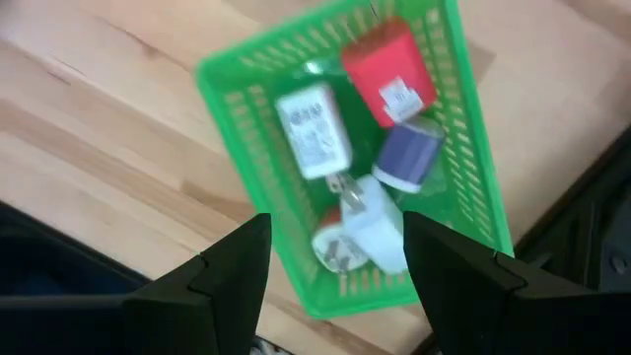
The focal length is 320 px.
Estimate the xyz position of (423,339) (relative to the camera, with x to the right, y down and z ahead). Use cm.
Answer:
(8.8, 13.1, 25.5)

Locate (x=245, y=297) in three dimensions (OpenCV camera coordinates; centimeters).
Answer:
(-1.6, 3.0, 7.8)

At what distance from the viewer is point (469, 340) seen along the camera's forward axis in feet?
0.230

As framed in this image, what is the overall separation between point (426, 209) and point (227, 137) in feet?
0.438

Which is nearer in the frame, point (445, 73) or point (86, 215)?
point (445, 73)

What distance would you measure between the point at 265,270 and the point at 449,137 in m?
0.126

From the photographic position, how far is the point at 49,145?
249 mm

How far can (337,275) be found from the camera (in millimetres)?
200

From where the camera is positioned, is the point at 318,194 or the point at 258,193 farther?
the point at 318,194

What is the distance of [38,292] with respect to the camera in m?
0.300

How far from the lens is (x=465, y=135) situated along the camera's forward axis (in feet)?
0.493

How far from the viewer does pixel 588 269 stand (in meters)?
0.158

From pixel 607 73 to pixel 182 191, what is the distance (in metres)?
0.273

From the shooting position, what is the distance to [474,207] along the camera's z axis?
171 mm

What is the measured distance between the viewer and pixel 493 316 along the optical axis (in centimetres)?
6.2

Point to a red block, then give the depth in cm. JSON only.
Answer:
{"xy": [391, 65], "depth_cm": 14.4}

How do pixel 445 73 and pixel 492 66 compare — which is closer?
pixel 445 73

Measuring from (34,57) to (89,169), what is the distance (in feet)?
0.277

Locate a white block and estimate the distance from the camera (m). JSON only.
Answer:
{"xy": [315, 128], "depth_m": 0.164}

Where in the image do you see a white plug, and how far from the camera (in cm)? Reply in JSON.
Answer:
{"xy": [370, 229], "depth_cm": 17.6}
